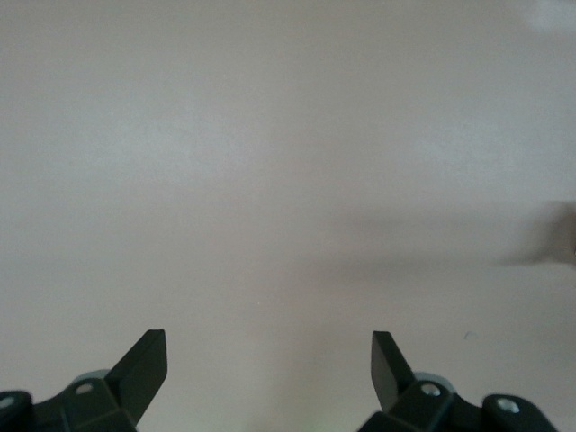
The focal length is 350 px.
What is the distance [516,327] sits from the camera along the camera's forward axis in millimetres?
687

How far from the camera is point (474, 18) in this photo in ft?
2.008

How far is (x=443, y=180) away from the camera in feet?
2.126

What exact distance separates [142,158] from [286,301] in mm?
377

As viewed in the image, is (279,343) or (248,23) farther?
(279,343)

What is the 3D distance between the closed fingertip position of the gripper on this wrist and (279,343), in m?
0.549

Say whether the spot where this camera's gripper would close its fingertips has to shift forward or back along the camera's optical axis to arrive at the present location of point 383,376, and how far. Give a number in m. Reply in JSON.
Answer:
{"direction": "back", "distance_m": 0.032}

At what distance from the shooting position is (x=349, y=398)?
2.299 ft

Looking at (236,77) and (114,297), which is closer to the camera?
(236,77)

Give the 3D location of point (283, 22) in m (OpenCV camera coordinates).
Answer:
(-0.014, -0.347, 0.607)

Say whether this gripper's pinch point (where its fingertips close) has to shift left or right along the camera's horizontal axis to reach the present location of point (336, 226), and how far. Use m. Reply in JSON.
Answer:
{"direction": "right", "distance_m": 0.095}

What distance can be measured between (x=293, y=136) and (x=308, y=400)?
1.706 feet

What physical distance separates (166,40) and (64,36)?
0.178 m

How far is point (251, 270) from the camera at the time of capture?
66.3cm

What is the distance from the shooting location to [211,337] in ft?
2.227

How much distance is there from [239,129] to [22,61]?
15.59 inches

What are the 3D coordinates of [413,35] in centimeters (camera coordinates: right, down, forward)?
(21.8, -32.7, 61.4)

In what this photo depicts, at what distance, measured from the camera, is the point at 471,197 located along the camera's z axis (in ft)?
2.142

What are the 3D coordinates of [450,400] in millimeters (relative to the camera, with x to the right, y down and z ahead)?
(46, 52, 100)

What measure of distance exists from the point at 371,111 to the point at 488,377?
580mm

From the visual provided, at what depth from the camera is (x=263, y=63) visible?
615 mm

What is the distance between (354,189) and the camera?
64.7cm

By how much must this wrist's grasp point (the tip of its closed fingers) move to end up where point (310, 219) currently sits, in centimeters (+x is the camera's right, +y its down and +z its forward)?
(4.6, -6.4, 48.8)

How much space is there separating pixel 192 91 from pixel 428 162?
44.9cm
